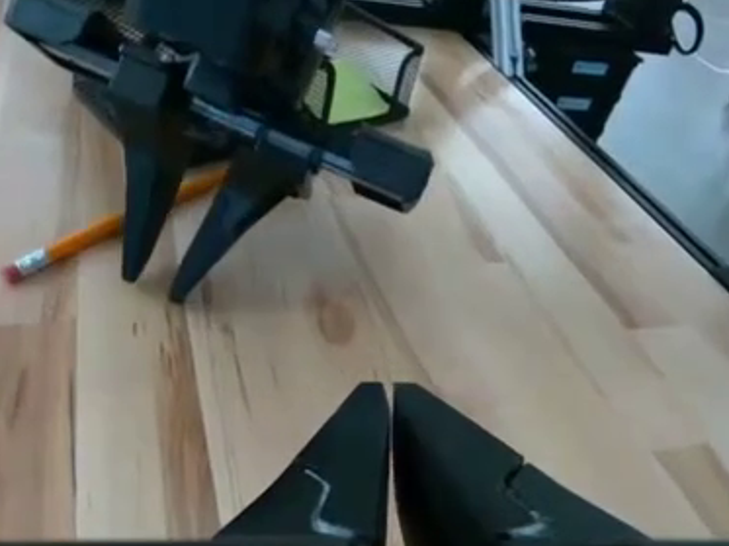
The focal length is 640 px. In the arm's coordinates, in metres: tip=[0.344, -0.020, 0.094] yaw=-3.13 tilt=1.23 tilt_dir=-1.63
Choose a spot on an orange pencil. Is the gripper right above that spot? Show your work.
Orange pencil: at (94, 239)
Spot straight below the gripper: below the picture
Error right in the picture: about -0.109 m
Error up in the picture: about 0.175 m
Picture right, in the arm's axes = (cos(yaw), sin(yaw)) = (cos(-3.13), sin(-3.13)) = (-1.000, -0.012)
Picture up, in the arm's axes = (-sin(yaw), cos(yaw)) = (0.012, -1.000)
Move = error right * picture right + error up * picture up = -0.109 * (-1.000, -0.012) + 0.175 * (0.012, -1.000) = (0.111, -0.174) m
Target = tip + move = (0.344, -0.020) + (0.111, -0.174) = (0.455, -0.194) m
Distance to move = sqrt(0.111^2 + (-0.174)^2) = 0.206 m
Lined up (within 0.02 m)? 0.206 >= 0.02, so no
